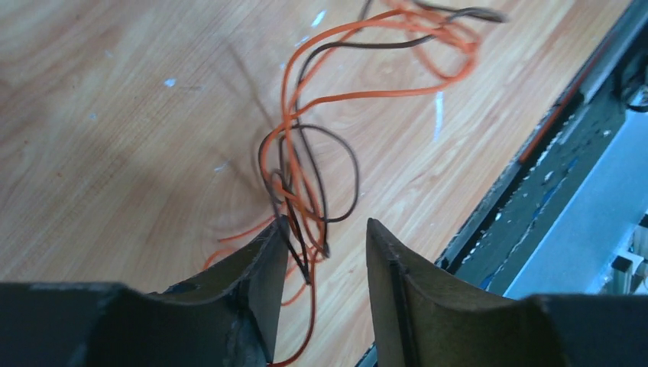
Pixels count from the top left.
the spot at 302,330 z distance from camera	0.216 m
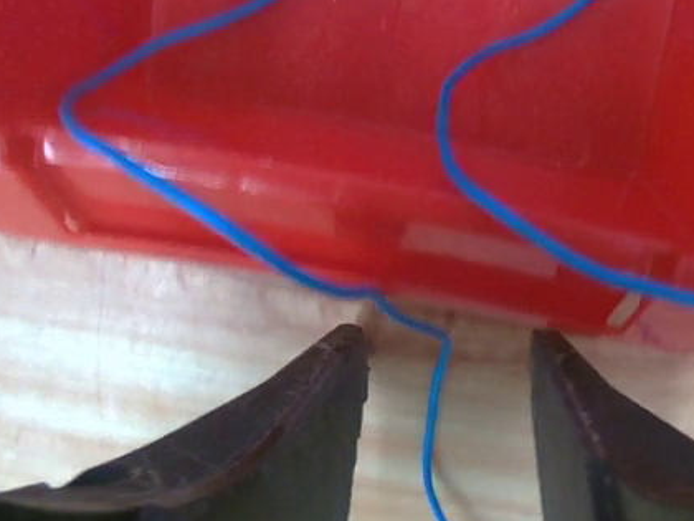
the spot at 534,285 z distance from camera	0.108 m
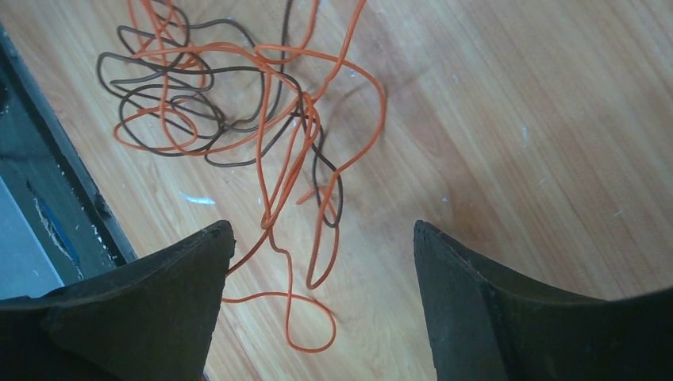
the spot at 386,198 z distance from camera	0.161 m
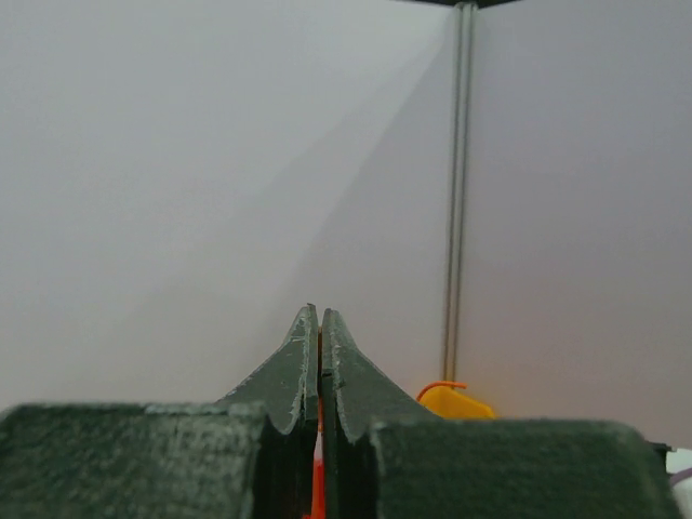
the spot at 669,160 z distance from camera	0.751 m
